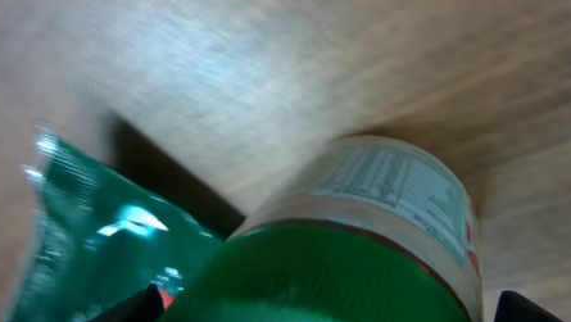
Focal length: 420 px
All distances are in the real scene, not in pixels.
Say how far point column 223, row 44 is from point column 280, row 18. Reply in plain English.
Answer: Around 0.023 meters.
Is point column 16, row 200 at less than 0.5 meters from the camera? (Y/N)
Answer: Y
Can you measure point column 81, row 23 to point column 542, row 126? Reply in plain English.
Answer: 0.167 meters or so.
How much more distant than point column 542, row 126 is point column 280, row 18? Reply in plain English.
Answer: Around 0.020 meters deeper.
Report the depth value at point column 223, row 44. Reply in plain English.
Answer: I'd estimate 0.146 meters.
